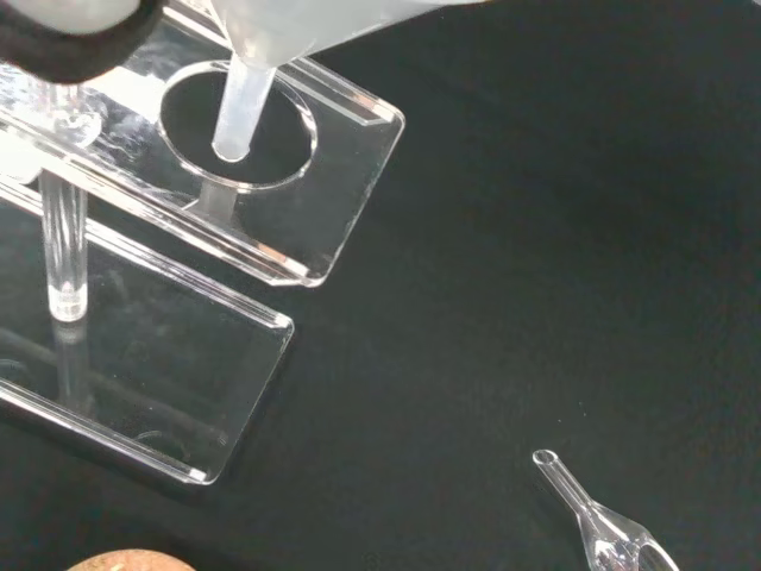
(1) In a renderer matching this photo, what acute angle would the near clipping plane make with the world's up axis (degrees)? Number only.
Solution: 55
